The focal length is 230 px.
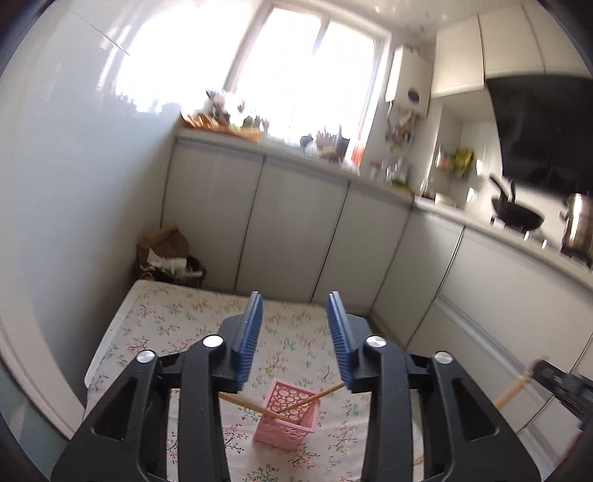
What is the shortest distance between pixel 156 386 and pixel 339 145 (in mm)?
1629

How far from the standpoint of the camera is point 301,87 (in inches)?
55.28

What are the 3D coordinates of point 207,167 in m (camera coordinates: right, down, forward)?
(-0.371, -0.315, 0.868)

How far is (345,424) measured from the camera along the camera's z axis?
0.328 m

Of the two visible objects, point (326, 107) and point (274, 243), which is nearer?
point (274, 243)

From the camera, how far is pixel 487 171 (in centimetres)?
110.0

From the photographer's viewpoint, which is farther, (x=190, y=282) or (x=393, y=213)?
(x=393, y=213)

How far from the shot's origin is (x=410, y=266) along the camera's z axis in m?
1.071

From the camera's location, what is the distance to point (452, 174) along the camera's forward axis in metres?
1.340

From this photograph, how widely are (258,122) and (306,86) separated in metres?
0.486

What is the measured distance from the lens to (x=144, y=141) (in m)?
0.539

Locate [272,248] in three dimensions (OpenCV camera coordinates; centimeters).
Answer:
(-11.3, 2.1, 104.6)

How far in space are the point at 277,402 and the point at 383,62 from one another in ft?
7.096

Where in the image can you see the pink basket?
(287,418)

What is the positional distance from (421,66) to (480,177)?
97.4cm

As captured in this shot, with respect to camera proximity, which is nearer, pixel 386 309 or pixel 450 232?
pixel 450 232

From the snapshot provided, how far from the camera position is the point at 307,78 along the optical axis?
1.387 m

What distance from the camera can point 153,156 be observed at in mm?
645
